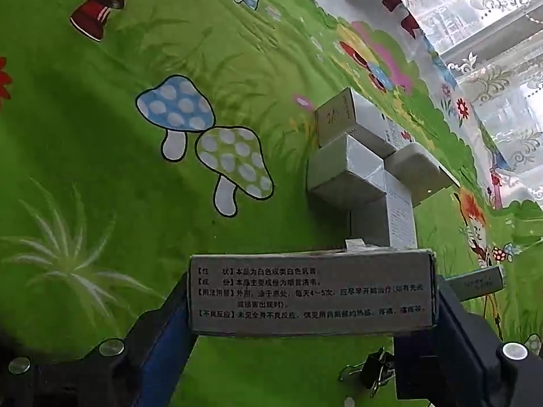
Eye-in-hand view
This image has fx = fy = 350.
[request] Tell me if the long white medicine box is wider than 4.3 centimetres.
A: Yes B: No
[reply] B
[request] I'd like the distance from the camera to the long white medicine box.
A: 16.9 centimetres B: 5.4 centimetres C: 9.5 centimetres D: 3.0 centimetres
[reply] C
